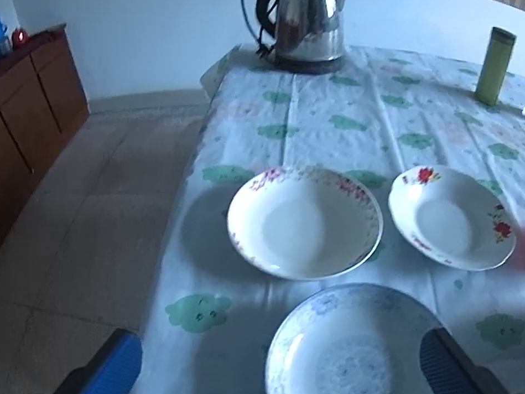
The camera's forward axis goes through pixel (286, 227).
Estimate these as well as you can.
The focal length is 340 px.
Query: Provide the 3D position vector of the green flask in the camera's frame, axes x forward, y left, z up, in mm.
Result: 581, -479, 361
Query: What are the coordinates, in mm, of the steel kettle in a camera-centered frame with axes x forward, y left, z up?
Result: 609, -50, 459
